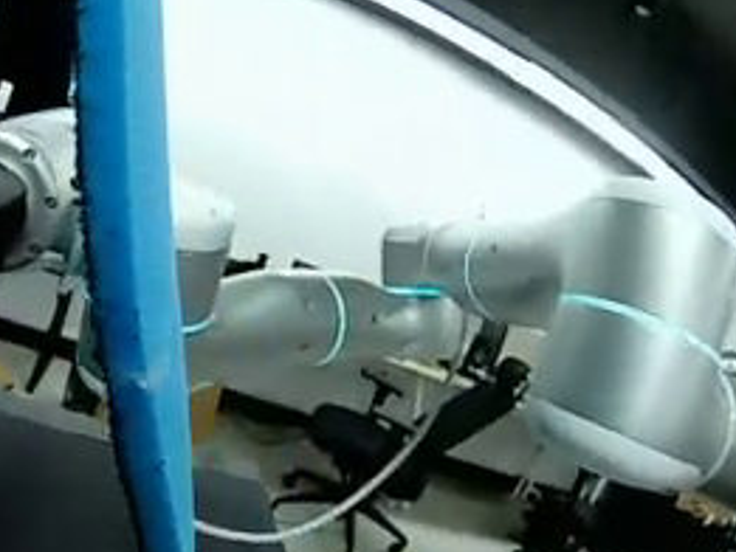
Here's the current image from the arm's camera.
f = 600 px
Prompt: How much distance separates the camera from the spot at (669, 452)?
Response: 32.9 cm

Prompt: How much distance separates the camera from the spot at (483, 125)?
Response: 356.9 cm

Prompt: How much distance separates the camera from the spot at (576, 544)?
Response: 299.6 cm

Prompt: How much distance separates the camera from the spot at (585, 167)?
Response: 385.4 cm

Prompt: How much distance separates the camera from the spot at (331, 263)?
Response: 336.0 cm

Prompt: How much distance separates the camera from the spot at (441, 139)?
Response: 348.7 cm

